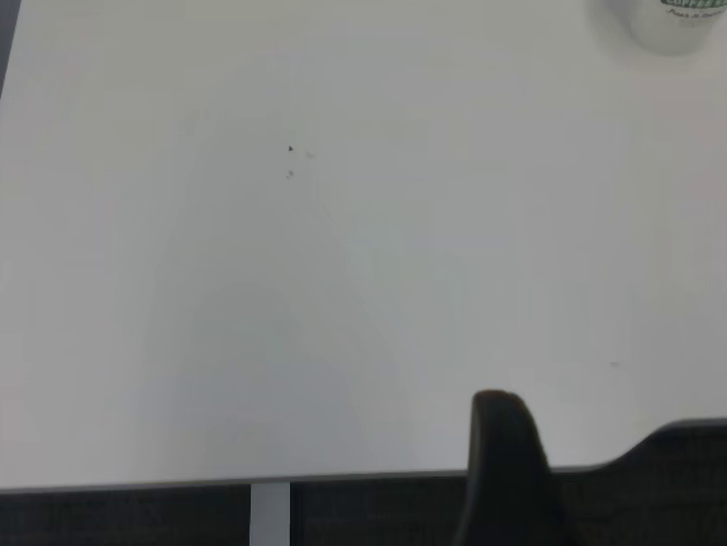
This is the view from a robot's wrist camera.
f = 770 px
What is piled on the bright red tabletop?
The tabletop is white, not red, and nothing is piled on it.
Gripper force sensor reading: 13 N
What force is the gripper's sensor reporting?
The gripper force sensor reads 13 N.
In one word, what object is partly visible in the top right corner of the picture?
Cup
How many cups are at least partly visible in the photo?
One cup
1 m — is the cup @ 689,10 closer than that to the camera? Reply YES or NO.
YES
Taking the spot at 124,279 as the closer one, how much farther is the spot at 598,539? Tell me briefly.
0.76 m more distance.
